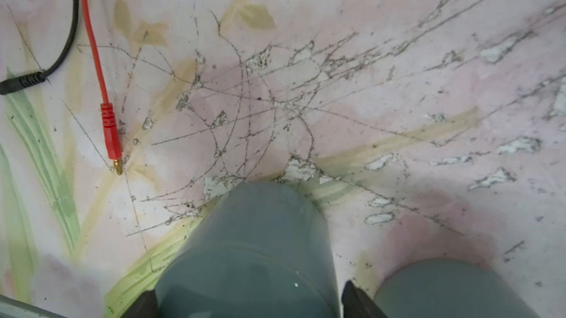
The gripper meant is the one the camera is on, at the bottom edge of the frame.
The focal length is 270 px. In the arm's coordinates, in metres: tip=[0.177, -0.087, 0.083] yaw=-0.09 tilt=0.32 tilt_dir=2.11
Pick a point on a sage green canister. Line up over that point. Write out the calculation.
Sage green canister: at (247, 279)
Going straight down, the gripper lands at: (251, 306)
Error right in the image ≈ 0.000 m
Error up in the image ≈ 0.013 m
Image right, in the arm's axes = (cos(yaw), sin(yaw)) = (cos(-0.09), sin(-0.09)) = (0.996, -0.090)
Image up, in the arm's axes = (-sin(yaw), cos(yaw)) = (0.090, 0.996)
Move = error right * image right + error up * image up = 0.000 * (0.996, -0.090) + 0.013 * (0.090, 0.996) = (0.001, 0.013) m
Goal = tip + move = (0.177, -0.087) + (0.001, 0.013) = (0.178, -0.074) m
Length of the move = sqrt(0.001^2 + 0.013^2) = 0.013 m
Already lined up (within 0.02 m)? 0.013 < 0.02, so yes
